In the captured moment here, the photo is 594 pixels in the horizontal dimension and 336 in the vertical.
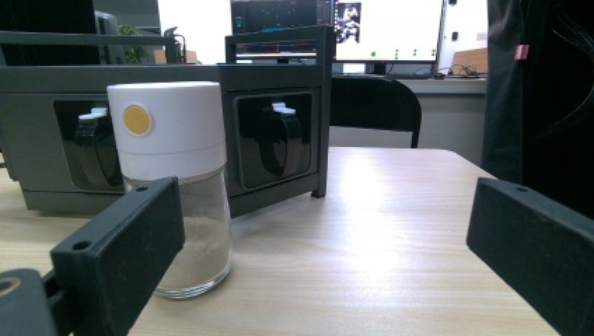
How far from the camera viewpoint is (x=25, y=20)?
1302mm

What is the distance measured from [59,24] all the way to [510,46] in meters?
1.893

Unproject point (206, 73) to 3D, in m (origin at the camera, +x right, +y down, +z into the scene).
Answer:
(-0.061, -0.065, 0.209)

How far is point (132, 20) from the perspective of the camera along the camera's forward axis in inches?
157.71

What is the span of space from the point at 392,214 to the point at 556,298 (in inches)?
8.29

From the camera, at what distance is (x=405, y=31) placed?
173.3cm

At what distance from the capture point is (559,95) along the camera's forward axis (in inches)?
45.54

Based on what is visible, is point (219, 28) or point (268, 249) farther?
point (219, 28)

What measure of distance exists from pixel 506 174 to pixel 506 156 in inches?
2.98

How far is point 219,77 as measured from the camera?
208 mm

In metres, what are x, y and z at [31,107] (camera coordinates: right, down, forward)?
(-0.214, -0.049, 0.245)

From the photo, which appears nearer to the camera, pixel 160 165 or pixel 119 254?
pixel 119 254

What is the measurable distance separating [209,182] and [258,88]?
9.6 cm

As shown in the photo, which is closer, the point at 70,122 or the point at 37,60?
the point at 70,122

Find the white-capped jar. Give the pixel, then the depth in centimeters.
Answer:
(177,135), 14.7 centimeters

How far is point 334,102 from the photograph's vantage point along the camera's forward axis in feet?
3.401

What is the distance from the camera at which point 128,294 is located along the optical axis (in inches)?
2.60

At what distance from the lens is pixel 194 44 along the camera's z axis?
3.154 metres
